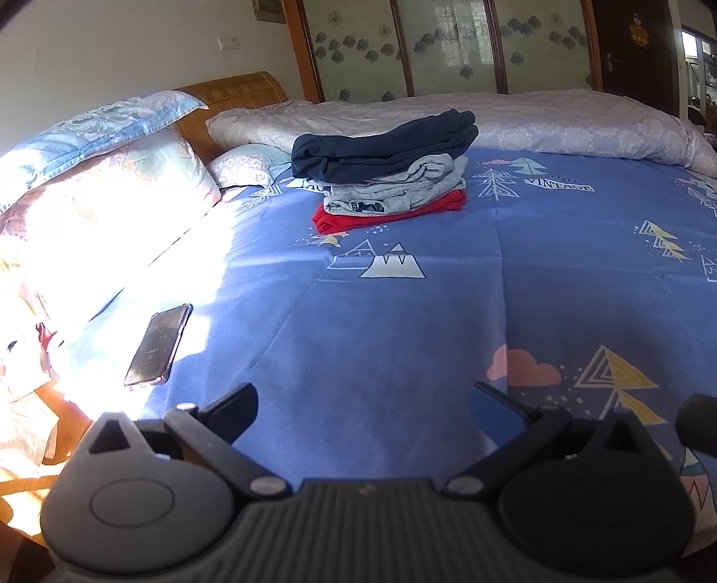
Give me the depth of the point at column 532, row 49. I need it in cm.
About 146.2 cm
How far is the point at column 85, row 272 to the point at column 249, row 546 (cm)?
About 73.8 cm
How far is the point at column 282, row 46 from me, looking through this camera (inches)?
About 67.8 in
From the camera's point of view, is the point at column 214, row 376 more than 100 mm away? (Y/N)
Y
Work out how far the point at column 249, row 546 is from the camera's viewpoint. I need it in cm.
About 4.2 cm
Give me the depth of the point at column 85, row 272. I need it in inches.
About 19.9 in
